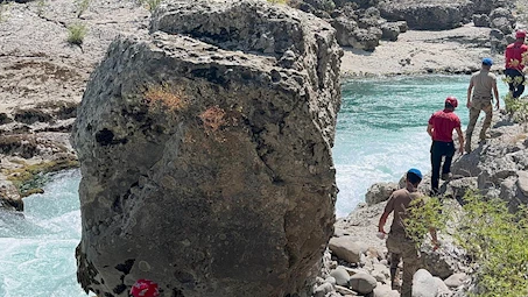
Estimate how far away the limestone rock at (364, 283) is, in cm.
839.8
